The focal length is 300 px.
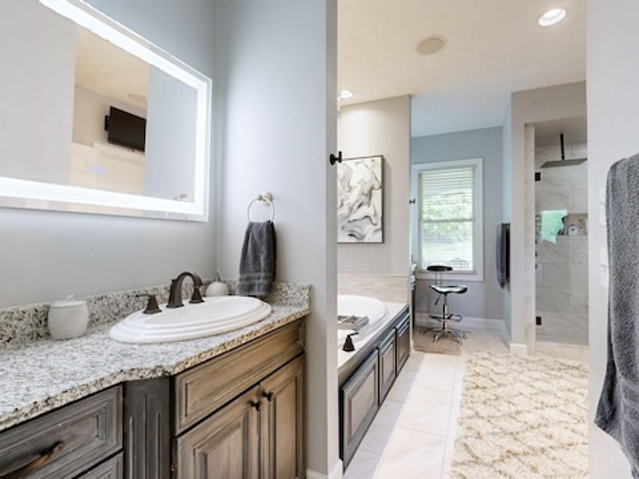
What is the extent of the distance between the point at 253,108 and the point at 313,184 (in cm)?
55

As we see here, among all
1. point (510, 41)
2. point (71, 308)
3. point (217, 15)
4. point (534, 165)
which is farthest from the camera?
point (534, 165)

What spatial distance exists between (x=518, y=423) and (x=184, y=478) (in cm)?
208

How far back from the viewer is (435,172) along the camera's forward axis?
4.39 metres

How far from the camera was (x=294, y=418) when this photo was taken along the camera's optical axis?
137cm

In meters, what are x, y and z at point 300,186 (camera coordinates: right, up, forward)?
(-0.08, 0.25, 1.46)

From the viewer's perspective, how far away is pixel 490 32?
221 cm

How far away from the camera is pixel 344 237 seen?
3.36 meters

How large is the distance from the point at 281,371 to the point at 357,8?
2301 mm

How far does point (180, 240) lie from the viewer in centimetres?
153

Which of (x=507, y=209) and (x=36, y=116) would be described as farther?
(x=507, y=209)

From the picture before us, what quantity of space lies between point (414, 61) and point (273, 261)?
2318mm

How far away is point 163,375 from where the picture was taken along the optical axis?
2.73 feet

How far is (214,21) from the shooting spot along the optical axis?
5.64 ft

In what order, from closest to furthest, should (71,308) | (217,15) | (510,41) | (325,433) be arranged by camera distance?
(71,308), (325,433), (217,15), (510,41)

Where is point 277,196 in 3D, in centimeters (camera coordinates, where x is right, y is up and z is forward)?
(-20, 22, 152)

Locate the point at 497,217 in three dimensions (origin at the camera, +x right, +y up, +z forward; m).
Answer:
(2.46, 0.30, 3.99)

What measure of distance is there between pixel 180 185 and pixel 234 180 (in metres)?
0.26

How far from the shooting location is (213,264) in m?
1.70

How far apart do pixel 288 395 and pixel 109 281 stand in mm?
864

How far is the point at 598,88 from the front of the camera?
1.01m

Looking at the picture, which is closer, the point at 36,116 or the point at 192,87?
the point at 36,116
